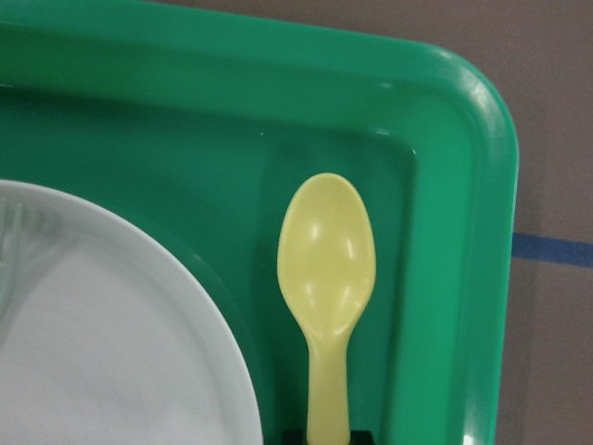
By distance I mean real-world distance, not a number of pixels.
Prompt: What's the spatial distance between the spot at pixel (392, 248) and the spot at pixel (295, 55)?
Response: 80 mm.

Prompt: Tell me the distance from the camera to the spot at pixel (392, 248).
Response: 168 mm.

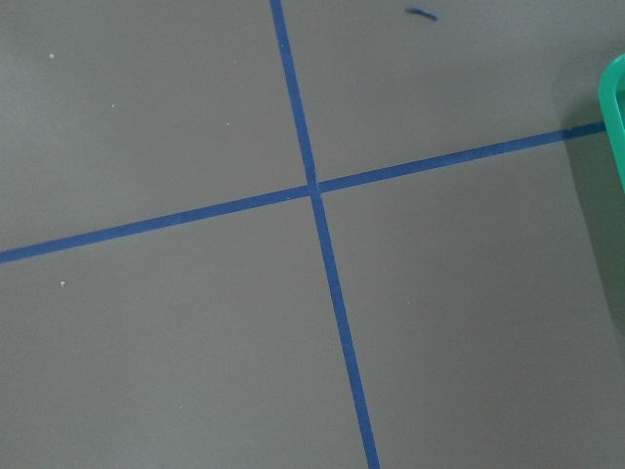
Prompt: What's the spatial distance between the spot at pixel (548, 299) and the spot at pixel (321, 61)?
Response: 293 mm.

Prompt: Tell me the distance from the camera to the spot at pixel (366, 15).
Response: 411 mm.

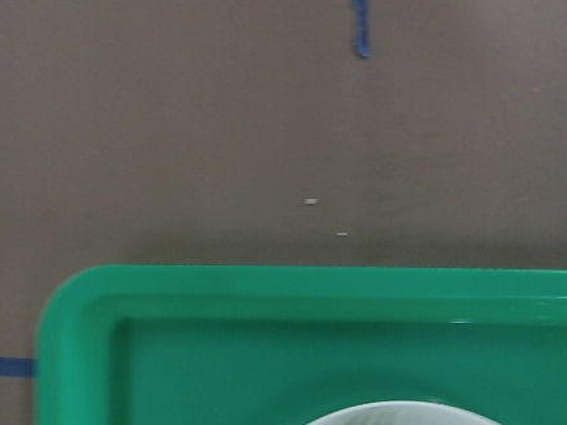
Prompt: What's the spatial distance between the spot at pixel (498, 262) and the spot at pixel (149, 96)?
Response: 201 mm.

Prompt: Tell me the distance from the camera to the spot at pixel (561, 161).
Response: 322 mm.

